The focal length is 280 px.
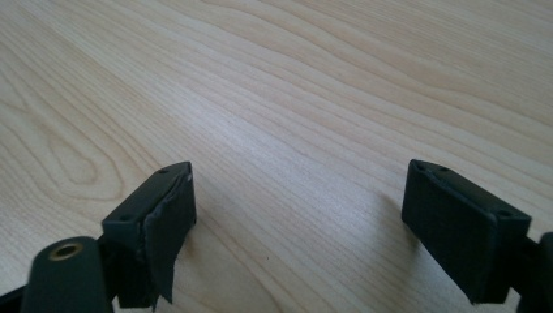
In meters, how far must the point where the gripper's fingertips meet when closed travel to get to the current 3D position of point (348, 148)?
0.025

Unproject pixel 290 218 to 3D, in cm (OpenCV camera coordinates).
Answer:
(0.5, 2.3, 10.4)

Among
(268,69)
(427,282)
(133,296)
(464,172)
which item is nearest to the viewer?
(133,296)

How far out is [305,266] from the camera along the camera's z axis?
96 millimetres

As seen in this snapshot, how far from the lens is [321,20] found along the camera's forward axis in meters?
0.159

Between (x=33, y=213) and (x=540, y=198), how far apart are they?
192 millimetres

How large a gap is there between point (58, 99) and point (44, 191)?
0.047 meters

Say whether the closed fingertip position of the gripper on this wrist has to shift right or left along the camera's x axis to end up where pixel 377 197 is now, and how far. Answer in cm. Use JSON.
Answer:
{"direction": "right", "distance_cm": 3.0}

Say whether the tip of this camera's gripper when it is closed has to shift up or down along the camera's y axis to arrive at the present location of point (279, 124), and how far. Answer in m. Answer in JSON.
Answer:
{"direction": "up", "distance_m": 0.020}

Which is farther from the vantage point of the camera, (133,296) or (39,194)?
(39,194)

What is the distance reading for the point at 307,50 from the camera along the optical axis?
5.79 inches

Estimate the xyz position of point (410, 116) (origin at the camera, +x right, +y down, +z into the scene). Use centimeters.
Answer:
(6.0, -1.8, 12.7)

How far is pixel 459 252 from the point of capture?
0.067m

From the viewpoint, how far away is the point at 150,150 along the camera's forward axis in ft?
0.384

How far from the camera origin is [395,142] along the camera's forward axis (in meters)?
0.120

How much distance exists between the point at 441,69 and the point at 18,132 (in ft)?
0.647

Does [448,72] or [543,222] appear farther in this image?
[448,72]

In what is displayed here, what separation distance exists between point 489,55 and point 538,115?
3.9 cm

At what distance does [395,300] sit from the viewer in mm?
92

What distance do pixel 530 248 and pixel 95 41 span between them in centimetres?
19.3

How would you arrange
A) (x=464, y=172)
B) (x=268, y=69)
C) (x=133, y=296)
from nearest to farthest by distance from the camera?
(x=133, y=296) < (x=464, y=172) < (x=268, y=69)

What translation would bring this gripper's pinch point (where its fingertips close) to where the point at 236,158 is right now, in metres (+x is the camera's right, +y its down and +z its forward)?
(-0.025, -0.006, 0.003)

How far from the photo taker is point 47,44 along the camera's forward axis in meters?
0.148

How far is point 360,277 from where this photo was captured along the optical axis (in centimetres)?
9.5

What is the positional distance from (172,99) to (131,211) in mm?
81

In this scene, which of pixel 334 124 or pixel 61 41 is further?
pixel 61 41

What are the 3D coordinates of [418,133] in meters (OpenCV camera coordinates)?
(0.062, -0.010, 0.123)
